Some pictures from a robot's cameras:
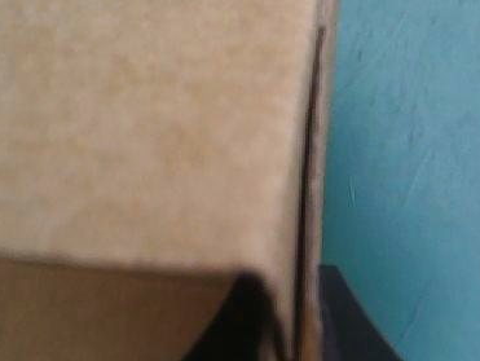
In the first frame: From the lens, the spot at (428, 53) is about 23.7 centimeters away.
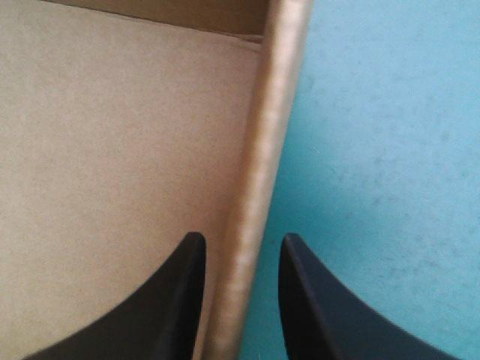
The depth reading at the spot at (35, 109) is 16.5 centimeters.
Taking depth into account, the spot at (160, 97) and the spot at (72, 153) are 4.7 centimeters apart.
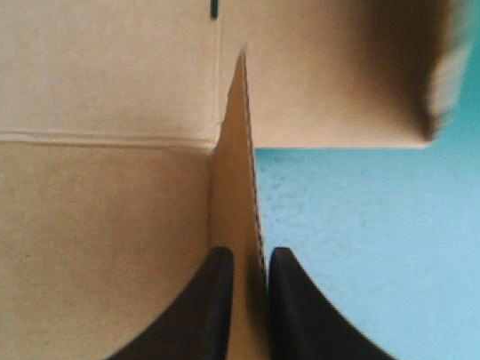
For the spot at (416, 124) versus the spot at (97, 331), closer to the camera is the spot at (97, 331).
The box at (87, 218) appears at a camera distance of 22.3 centimeters.
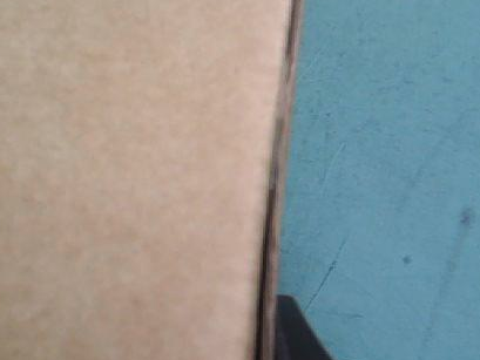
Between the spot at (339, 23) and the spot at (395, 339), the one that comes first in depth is the spot at (395, 339).
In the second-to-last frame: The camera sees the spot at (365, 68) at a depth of 28.8 centimeters.
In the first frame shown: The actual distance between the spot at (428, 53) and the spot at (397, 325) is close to 10.4 centimeters.
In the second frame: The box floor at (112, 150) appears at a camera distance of 16.2 centimeters.
